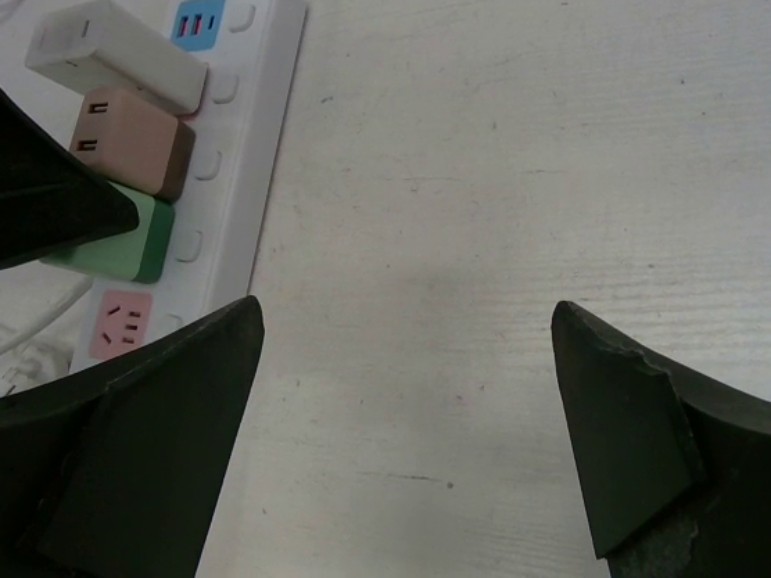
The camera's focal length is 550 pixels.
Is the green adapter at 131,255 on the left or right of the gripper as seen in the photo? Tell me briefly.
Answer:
My answer: left.
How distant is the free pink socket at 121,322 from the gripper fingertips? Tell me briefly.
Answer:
18.4 cm away.
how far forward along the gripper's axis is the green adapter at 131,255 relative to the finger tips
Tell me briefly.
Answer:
Estimated 7.1 cm.
